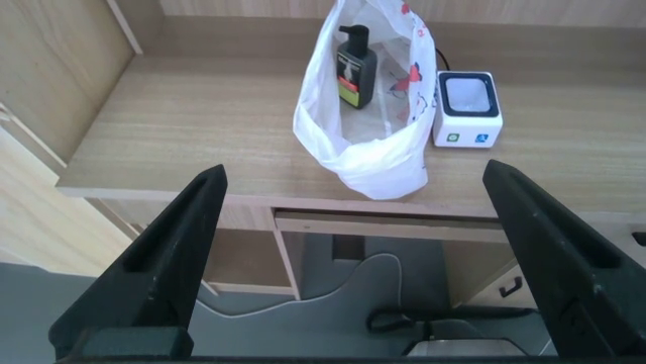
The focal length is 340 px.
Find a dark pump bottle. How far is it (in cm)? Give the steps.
Position in the image: (355, 56)
Edges: (357, 25), (357, 108)
Size in the image = 108 − 25 = 83 px
Real size ≈ 13.4 cm
Distance from the camera = focal length × real size / size in the image = 340 × 13.4 / 83 = 54.9 cm
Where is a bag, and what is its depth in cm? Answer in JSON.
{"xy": [380, 165], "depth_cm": 42.8}
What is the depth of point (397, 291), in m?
1.123
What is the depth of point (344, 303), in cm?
110.4
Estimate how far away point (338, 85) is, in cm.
58.4
